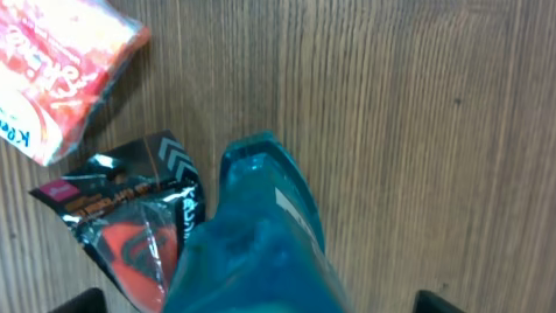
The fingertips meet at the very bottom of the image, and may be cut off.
Q1. how far till the fingertips are even with the black foil packet at [127, 203]
Options: 275 mm | 144 mm | 525 mm | 75 mm
A1. 75 mm

Q2. State the lateral offset of the black foil packet at [127, 203] with respect to the gripper tips.
Options: 59 mm to the right | 59 mm to the left
A2. 59 mm to the left

